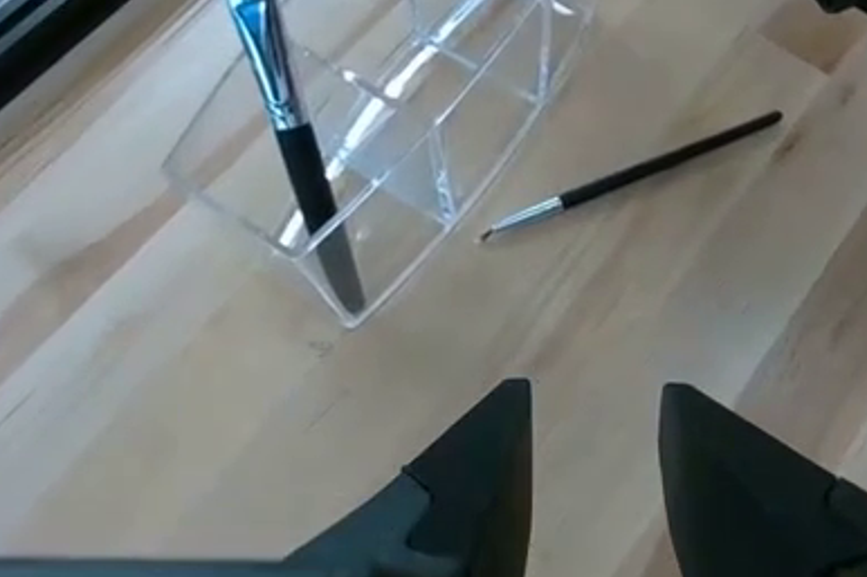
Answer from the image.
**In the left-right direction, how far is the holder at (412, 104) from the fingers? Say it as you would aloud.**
Seven centimetres to the left

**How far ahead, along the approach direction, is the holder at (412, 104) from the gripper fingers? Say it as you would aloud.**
Twenty-three centimetres

